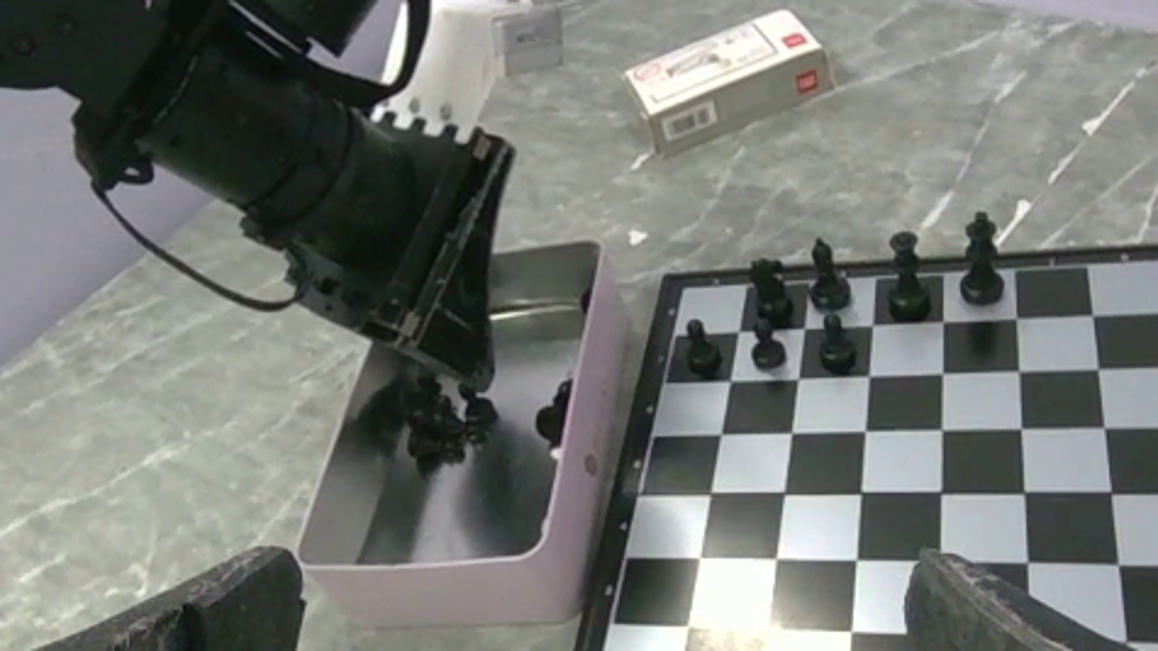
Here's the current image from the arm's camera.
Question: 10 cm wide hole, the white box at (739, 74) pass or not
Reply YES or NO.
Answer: YES

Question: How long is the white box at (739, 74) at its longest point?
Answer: About 11 cm

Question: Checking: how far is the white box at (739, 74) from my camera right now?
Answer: About 62 cm

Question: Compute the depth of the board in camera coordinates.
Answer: About 43 cm

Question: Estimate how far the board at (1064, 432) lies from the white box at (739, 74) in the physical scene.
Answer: About 31 cm

